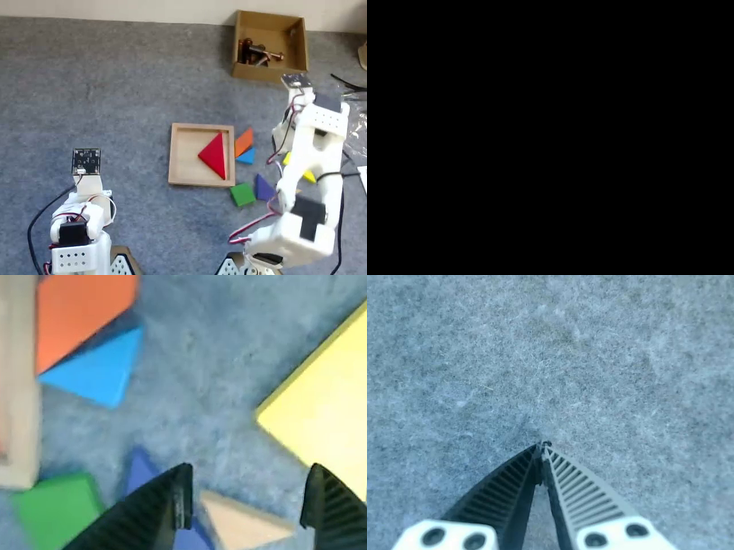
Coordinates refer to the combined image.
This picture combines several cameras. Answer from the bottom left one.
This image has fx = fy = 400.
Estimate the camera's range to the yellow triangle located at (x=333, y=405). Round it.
16 centimetres.
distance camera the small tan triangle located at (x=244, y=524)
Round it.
18 centimetres.
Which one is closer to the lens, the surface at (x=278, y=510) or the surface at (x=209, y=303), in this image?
The surface at (x=209, y=303).
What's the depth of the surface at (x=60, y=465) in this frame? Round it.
19 centimetres.
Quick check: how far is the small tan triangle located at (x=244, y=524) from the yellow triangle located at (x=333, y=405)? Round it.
7 centimetres.
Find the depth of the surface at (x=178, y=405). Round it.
18 centimetres.
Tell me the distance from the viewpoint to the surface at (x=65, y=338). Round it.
16 centimetres.
